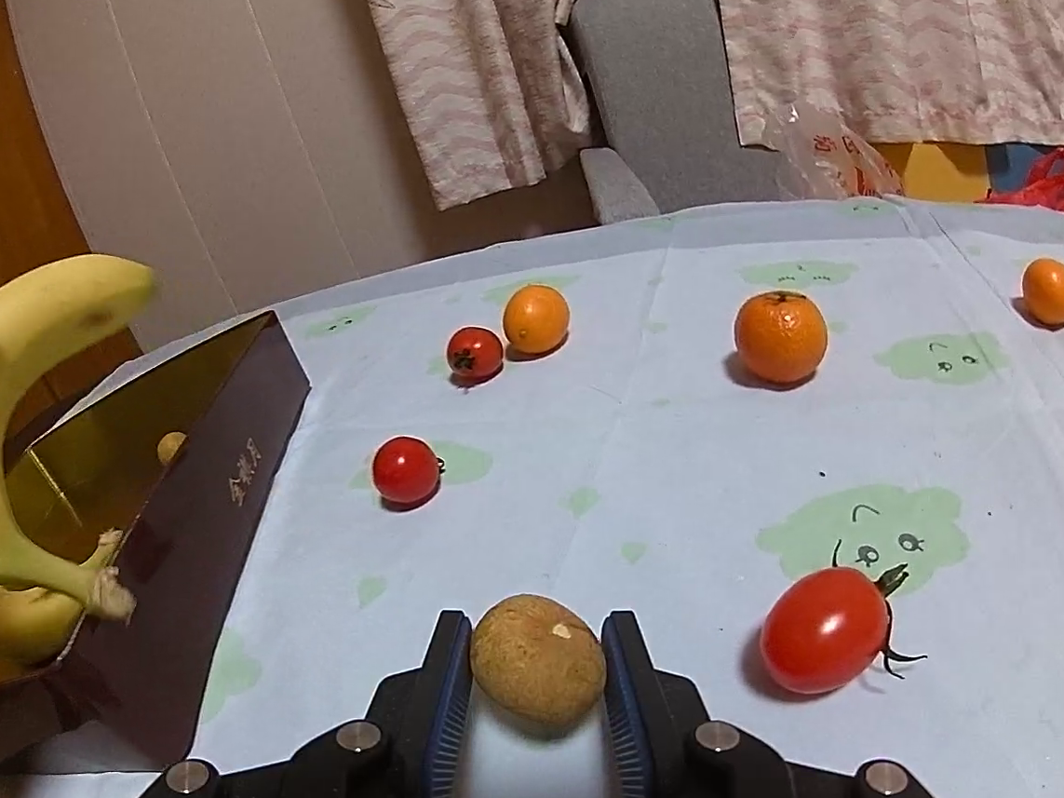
Q1. If someone said the red oval tomato at (824, 628) is to the right of the small round fruit at (534, 317) in this photo, would they be right?
A1. Yes.

Q2. Which direction, right or left, in the image should the small round fruit at (534, 317) be carried to place it onto the red oval tomato at (824, 628)?
A2. Right.

Q3. If you index the photo as a matrix with rows counted from the top, does the red oval tomato at (824, 628) sit in an earlier row than the small round fruit at (534, 317)?
A3. No.

Q4. Towing the small round fruit at (534, 317) and the red oval tomato at (824, 628) away from the lens together, is the red oval tomato at (824, 628) the trailing one?
A4. Yes.

Q5. If detections are sorted by top-left-origin y in descending order, which comes first, the small round fruit at (534, 317) or the red oval tomato at (824, 628)?
A5. The red oval tomato.

